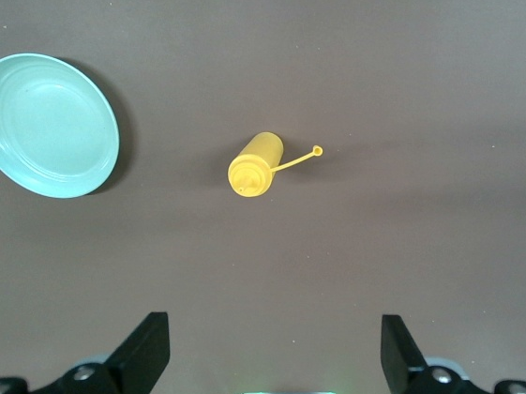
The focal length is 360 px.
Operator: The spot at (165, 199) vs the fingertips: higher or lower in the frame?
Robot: higher
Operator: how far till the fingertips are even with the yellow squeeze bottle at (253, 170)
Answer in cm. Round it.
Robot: 22
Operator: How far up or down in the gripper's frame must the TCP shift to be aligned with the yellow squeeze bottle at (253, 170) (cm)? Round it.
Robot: up: 6
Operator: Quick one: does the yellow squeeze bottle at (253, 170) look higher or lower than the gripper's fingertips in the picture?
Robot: higher
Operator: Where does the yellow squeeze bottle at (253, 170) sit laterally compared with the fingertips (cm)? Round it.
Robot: left: 4
